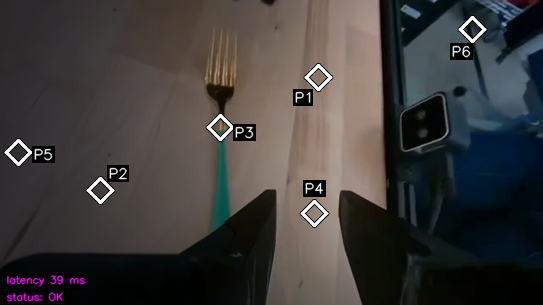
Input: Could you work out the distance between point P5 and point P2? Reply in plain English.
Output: Around 4.5 cm, point to point.
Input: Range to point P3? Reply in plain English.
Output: That's 19.6 cm.
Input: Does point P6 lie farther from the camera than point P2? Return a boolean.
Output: True
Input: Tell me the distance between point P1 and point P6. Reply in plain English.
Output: I'd say 266.4 cm.
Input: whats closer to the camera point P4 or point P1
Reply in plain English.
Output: Point P4 is nearer.
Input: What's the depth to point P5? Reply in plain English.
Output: About 14.6 cm.
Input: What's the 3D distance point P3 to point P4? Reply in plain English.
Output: Somewhere around 9.3 cm.
